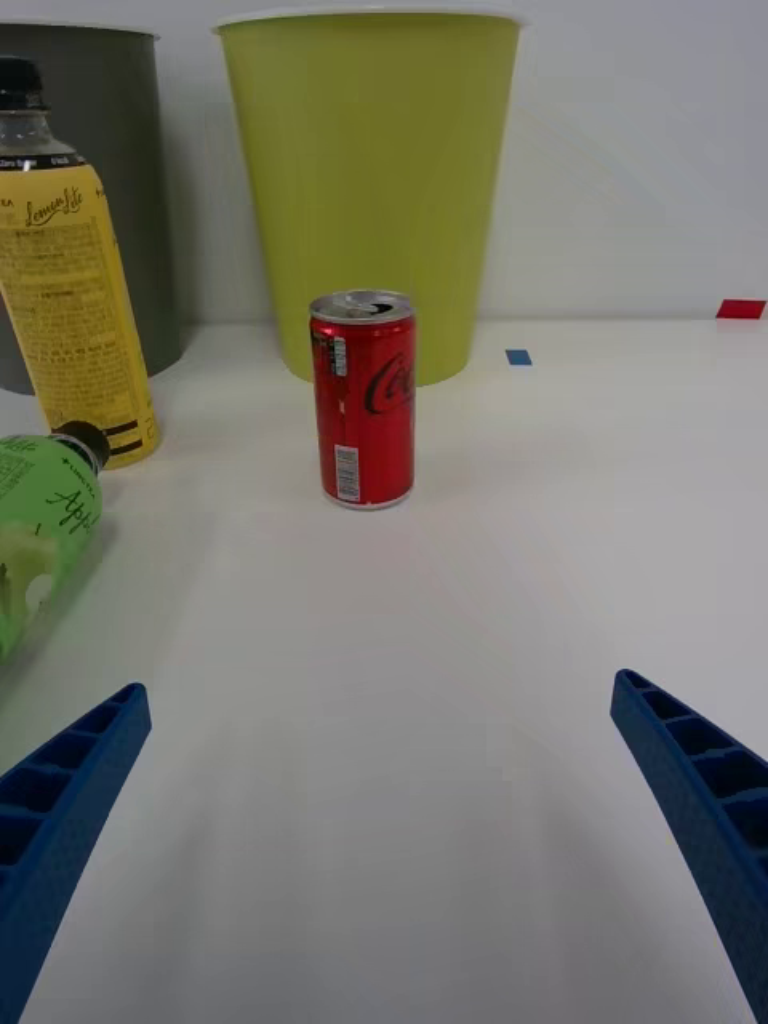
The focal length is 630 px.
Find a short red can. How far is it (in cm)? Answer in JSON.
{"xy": [365, 402], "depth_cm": 30.3}
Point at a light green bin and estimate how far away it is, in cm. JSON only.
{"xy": [375, 176], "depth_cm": 38.6}
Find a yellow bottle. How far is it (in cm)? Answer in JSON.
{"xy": [74, 288], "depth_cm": 32.6}
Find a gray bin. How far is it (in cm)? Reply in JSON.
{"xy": [135, 159], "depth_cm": 43.1}
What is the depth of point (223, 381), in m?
0.501
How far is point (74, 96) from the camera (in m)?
0.381
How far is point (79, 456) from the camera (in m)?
0.294
